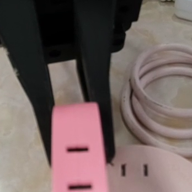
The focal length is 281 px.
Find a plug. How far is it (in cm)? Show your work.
Pixel: (78, 168)
Opposite edges: (51, 160), (105, 156)
Apparent span = √((105 − 51)² + (160 − 156)²) = 54 px
True span ≈ 1.7 cm
Depth = focal length × true span ÷ apparent span = 281 × 1.7 ÷ 54 = 8.8 cm
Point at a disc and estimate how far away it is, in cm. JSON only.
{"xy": [169, 181], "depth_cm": 14.5}
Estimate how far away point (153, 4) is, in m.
0.326
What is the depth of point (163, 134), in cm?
19.9
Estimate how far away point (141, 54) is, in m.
0.242
